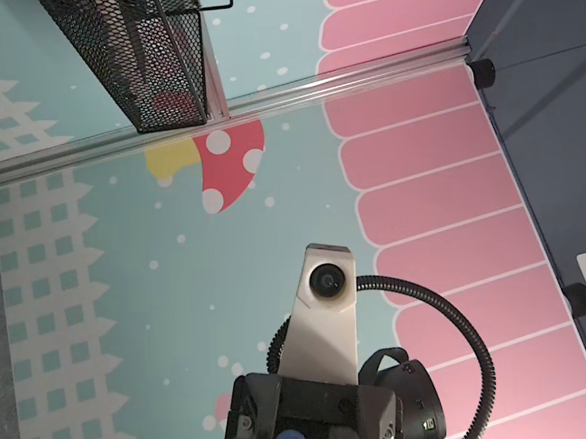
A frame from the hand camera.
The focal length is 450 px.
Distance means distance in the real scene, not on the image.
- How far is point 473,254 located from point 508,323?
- About 0.123 metres.
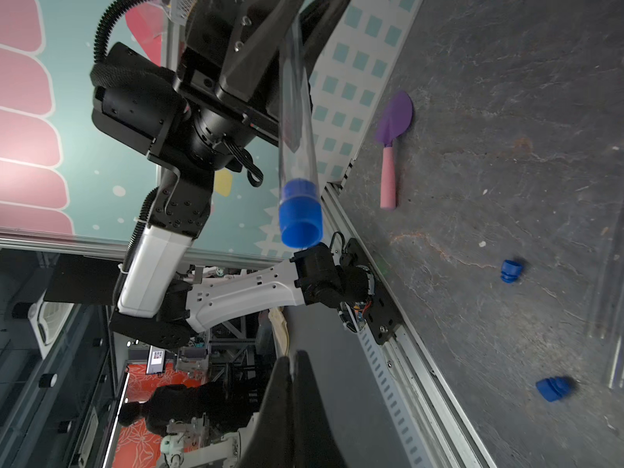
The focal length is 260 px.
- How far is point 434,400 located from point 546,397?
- About 0.141 metres.
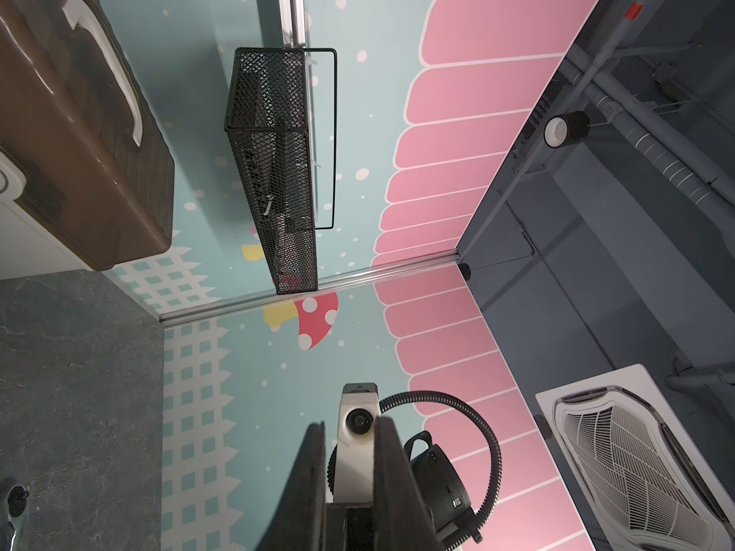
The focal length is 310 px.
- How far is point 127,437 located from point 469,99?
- About 0.891 metres.
